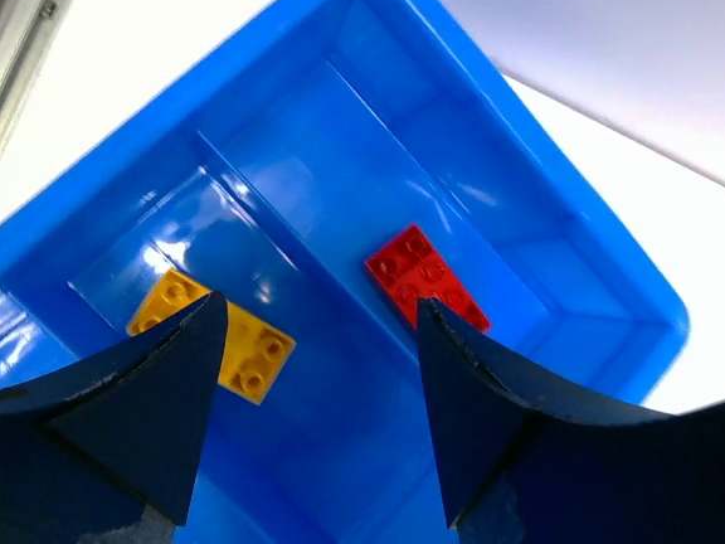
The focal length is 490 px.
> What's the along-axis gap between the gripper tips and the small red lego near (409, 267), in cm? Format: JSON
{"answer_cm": 5.9}
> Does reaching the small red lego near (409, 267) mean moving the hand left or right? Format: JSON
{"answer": "right"}
